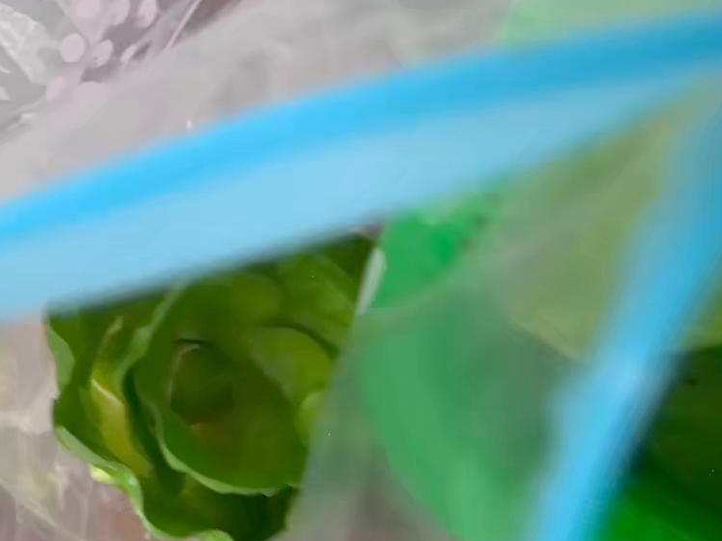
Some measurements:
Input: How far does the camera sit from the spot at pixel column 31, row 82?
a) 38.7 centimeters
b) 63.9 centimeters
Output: b
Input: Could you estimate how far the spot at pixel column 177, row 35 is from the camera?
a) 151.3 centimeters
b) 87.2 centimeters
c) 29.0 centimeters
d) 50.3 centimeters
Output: d
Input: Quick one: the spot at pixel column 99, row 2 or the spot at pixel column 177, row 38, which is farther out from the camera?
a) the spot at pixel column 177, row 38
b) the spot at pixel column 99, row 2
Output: b
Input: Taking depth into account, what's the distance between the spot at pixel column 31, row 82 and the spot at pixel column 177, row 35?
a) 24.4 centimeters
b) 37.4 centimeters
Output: a
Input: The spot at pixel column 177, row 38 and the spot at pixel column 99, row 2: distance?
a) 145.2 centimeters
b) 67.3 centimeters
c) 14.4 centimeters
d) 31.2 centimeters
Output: c
